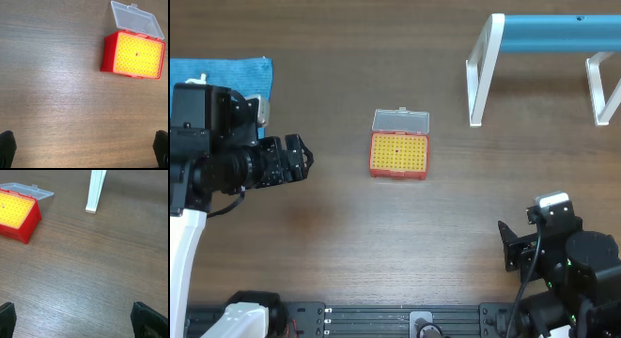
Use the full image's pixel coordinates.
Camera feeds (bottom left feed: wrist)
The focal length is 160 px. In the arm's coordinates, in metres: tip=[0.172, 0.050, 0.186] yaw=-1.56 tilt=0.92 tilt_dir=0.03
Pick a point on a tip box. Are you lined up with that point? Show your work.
Tip box: at (5, 212)
Where the gripper would land, going straight down: (76, 321)
Error right in the image ≈ -0.146 m
Error up in the image ≈ 0.201 m
Image right, in the arm's axes = (cos(yaw), sin(yaw)) = (cos(-1.56), sin(-1.56)) = (0.011, -1.000)
Image up, in the arm's axes = (-sin(yaw), cos(yaw)) = (1.000, 0.011)
Move = error right * image right + error up * image up = -0.146 * (0.011, -1.000) + 0.201 * (1.000, 0.011) = (0.199, 0.148) m
New position = tip + move = (0.172, 0.050) + (0.199, 0.148) = (0.371, 0.198) m
Distance to move = sqrt(0.199^2 + 0.148^2) = 0.248 m
Lined up (within 0.02 m)? 0.248 >= 0.02, so no
